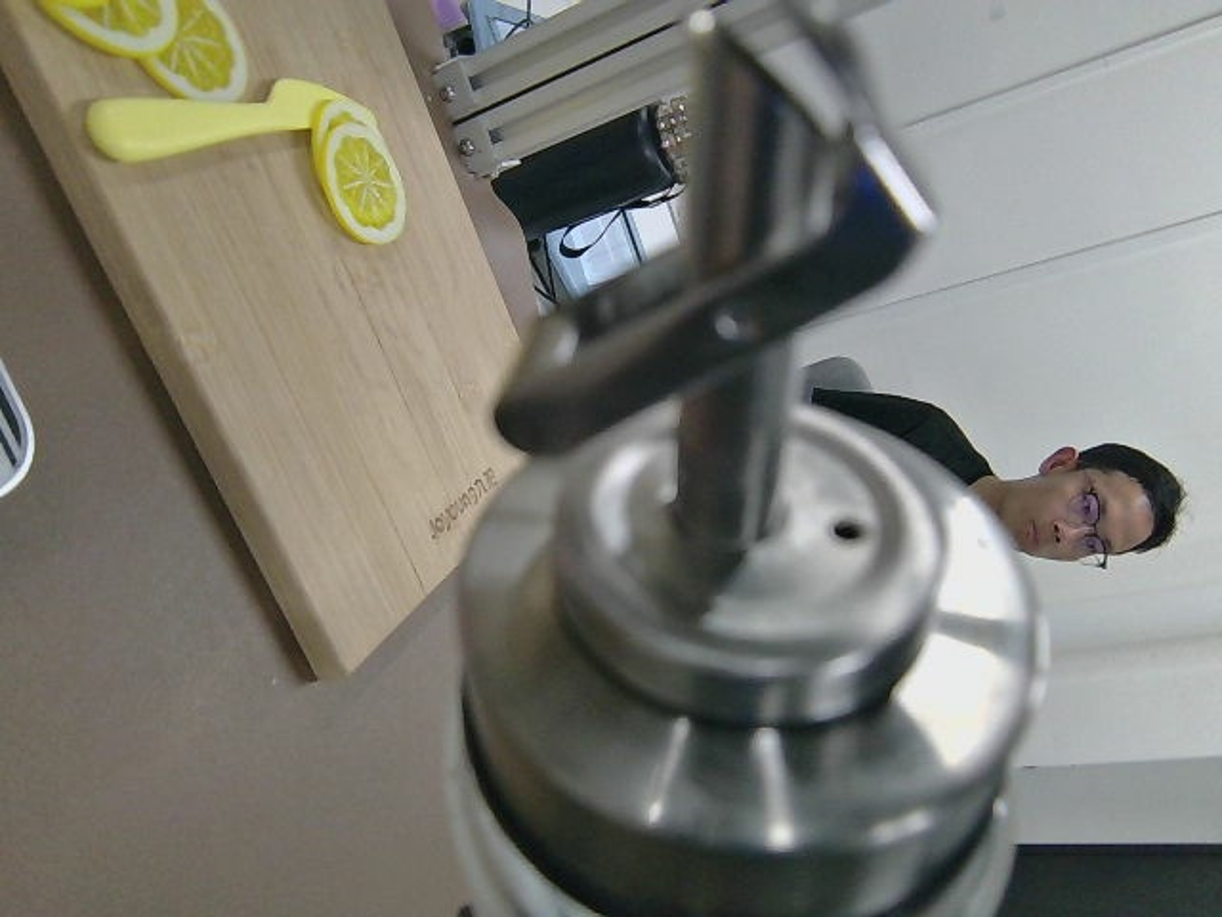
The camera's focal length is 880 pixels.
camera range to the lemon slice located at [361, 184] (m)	0.420
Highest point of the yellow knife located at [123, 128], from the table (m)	0.023
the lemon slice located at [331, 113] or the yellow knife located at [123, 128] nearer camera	yellow knife
